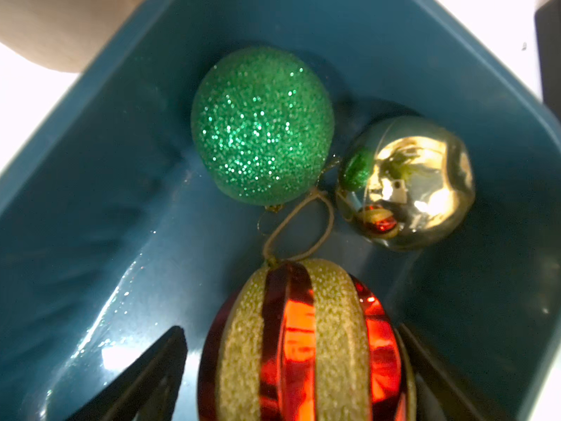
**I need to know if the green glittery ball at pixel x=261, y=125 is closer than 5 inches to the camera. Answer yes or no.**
yes

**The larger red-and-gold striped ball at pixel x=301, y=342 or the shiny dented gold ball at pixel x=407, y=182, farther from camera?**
Out of the larger red-and-gold striped ball at pixel x=301, y=342 and the shiny dented gold ball at pixel x=407, y=182, the one further from the camera is the shiny dented gold ball.

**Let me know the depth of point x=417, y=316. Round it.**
The depth of point x=417, y=316 is 5 inches.

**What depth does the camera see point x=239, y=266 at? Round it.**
From the viewpoint of this photo, point x=239, y=266 is 5 inches away.

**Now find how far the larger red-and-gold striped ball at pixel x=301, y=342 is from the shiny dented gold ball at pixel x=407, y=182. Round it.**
Measured in 3D, the distance from the shiny dented gold ball at pixel x=407, y=182 to the larger red-and-gold striped ball at pixel x=301, y=342 is 3 inches.

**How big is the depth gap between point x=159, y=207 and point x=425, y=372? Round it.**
The difference in camera distance, point x=159, y=207 minus point x=425, y=372, is 2 inches.

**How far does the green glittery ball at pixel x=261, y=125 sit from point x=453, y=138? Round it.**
A string stretched from point x=453, y=138 to the green glittery ball at pixel x=261, y=125 would measure 3 inches.

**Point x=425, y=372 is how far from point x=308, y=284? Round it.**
Measured in 3D, the distance from point x=308, y=284 to point x=425, y=372 is 2 inches.

